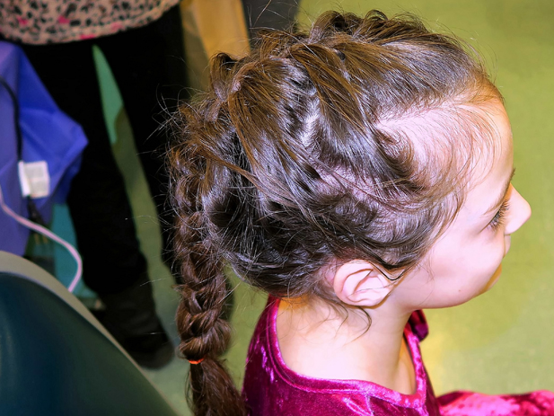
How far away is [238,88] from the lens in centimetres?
61

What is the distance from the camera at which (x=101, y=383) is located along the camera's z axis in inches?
24.9

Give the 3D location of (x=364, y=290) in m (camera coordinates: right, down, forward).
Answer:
(0.08, 0.08, 0.63)

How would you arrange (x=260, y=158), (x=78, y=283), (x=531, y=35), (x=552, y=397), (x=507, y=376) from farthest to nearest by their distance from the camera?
(x=531, y=35) > (x=78, y=283) > (x=507, y=376) > (x=552, y=397) > (x=260, y=158)

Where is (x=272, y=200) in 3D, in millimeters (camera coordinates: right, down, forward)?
(-3, -6, 591)

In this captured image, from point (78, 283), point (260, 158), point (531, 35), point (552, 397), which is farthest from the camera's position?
point (531, 35)

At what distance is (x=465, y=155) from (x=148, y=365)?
118cm

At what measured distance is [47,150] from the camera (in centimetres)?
138

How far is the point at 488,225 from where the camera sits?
643 millimetres

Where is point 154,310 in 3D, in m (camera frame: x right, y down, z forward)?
(-0.28, 0.23, 1.63)

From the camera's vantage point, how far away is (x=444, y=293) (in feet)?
2.20

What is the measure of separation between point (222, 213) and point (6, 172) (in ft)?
2.63

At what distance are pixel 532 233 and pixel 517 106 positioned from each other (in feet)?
2.19

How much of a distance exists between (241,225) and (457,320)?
1148 mm

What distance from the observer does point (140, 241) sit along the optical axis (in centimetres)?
194

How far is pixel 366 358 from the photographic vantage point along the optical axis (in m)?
0.71

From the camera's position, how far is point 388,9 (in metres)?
2.95

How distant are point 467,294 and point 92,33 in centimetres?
86

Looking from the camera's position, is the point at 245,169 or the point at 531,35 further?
the point at 531,35

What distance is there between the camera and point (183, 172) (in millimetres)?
659

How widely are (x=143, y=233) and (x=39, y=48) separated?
74 cm

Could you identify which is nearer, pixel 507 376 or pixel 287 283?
pixel 287 283

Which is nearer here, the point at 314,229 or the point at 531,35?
the point at 314,229
